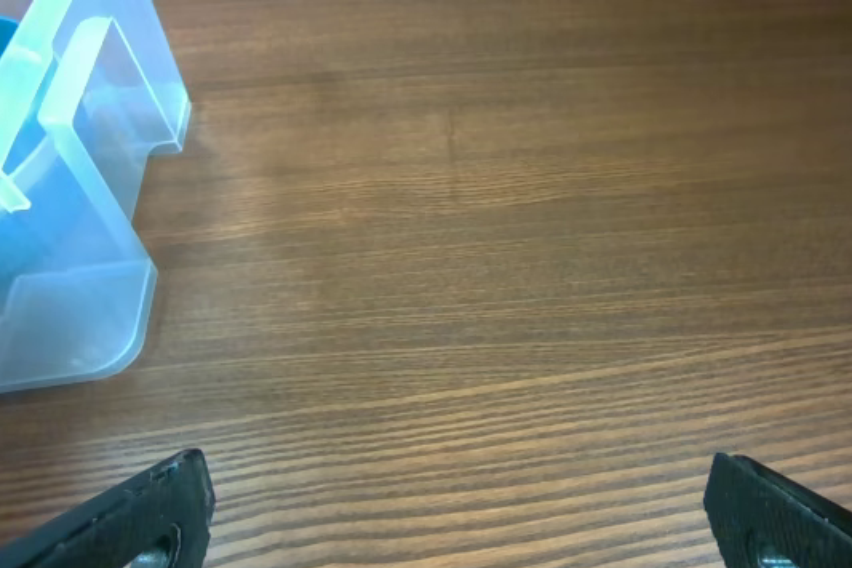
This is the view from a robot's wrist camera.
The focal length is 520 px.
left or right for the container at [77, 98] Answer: Hmm, left.
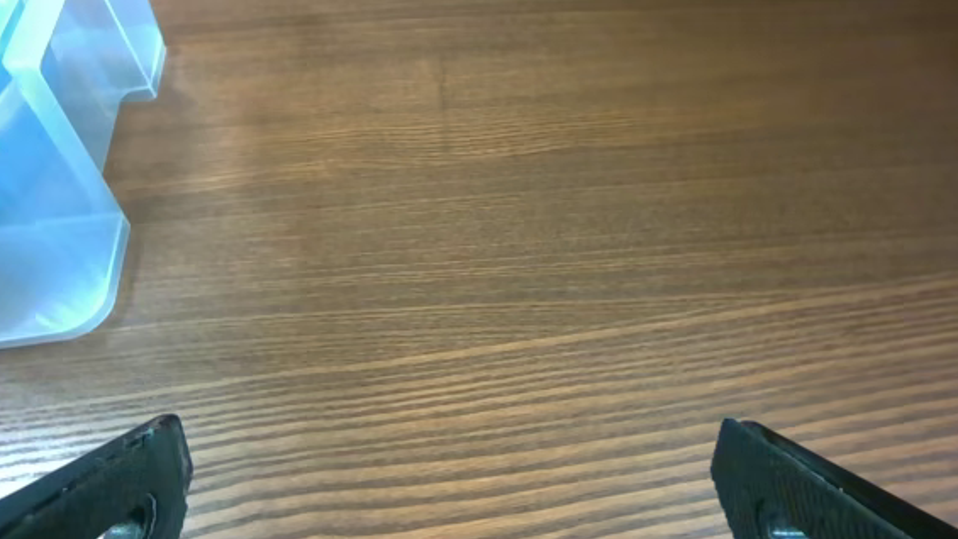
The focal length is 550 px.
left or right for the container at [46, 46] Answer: Hmm, left.
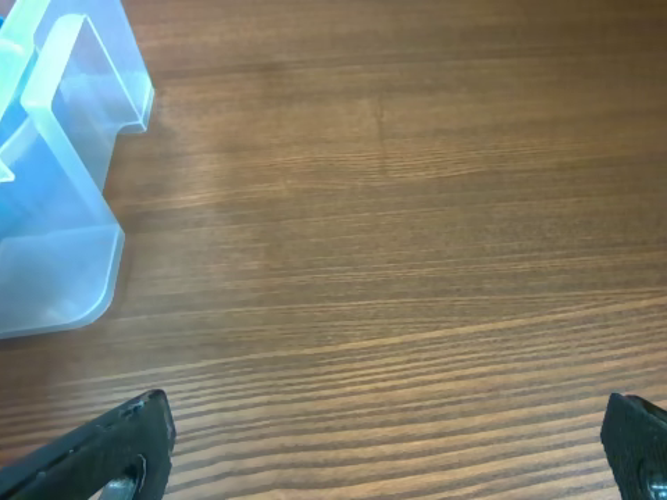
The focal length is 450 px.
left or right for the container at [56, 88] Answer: Hmm, left.
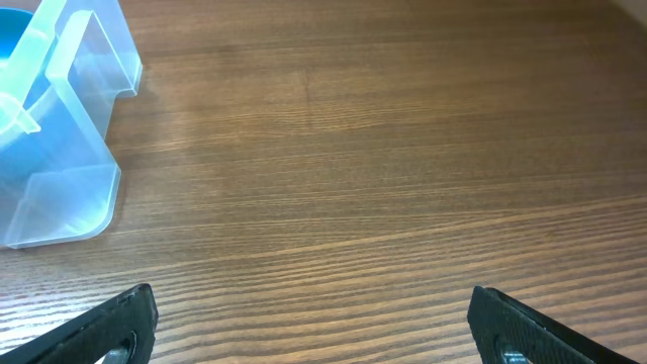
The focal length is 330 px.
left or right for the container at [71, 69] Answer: Hmm, left.
